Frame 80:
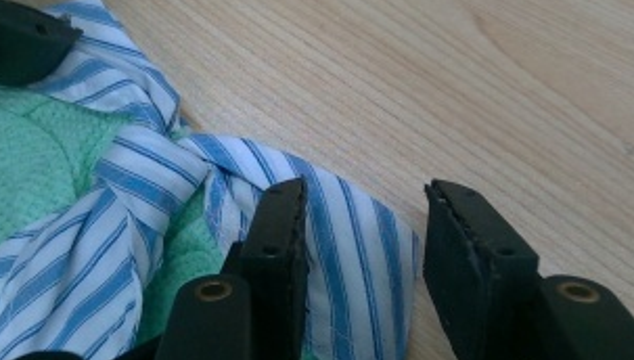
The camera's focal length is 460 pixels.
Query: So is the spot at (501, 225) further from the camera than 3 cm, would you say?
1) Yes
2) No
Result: 1)
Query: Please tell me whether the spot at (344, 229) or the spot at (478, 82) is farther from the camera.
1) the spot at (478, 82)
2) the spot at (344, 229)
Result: 1)
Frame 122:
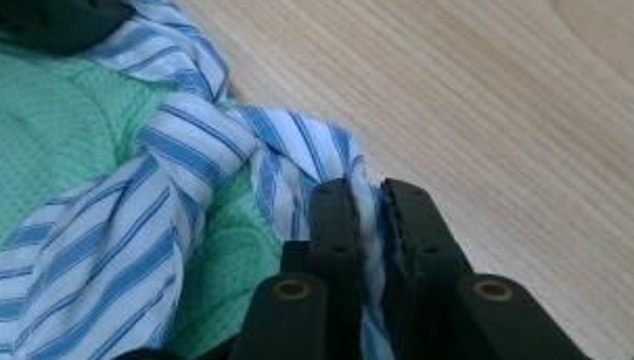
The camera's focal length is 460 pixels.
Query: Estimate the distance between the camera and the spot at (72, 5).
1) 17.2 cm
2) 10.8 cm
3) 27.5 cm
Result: 2)
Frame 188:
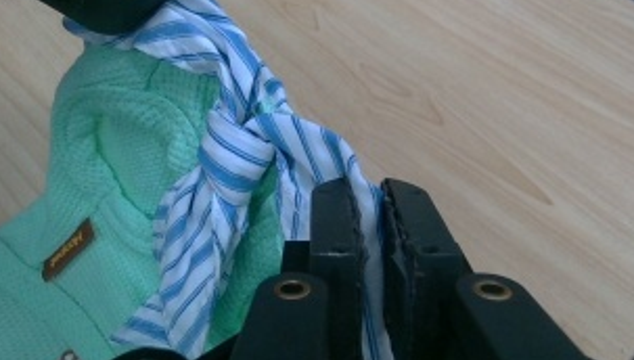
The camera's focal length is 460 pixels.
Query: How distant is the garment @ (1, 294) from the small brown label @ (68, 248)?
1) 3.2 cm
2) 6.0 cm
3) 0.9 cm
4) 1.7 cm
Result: 1)
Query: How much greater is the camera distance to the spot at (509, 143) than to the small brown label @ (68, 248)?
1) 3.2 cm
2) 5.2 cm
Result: 2)
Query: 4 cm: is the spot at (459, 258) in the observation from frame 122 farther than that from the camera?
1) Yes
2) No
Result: 1)
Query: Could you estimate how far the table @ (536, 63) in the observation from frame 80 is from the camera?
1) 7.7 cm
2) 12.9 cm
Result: 2)
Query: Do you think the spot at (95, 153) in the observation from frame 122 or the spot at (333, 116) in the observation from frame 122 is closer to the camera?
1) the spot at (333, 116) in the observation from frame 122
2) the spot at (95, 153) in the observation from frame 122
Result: 2)
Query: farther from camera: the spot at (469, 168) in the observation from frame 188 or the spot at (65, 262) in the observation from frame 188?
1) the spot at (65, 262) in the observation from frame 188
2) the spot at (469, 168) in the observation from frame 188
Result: 2)
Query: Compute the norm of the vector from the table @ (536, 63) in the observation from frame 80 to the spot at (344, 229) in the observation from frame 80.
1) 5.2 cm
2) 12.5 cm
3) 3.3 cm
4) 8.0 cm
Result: 4)
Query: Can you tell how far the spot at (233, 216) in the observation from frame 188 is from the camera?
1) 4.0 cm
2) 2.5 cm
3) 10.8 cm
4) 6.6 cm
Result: 3)
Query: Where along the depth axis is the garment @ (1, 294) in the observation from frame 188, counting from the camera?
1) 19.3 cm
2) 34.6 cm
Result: 1)
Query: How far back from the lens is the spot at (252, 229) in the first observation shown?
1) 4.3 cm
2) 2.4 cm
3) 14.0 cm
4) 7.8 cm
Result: 4)
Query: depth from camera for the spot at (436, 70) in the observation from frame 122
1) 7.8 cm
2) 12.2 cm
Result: 2)
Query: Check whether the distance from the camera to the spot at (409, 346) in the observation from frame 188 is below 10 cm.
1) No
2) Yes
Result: 2)
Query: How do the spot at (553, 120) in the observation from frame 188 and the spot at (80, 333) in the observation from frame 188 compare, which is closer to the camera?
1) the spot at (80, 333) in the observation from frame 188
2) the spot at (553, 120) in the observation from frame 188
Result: 1)
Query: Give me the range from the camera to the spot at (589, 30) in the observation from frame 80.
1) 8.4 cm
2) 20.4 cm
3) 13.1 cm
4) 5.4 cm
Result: 3)
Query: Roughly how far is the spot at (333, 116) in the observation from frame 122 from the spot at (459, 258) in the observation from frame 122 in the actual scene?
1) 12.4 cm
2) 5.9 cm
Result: 2)
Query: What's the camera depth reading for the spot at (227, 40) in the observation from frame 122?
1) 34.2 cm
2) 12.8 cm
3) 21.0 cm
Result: 2)
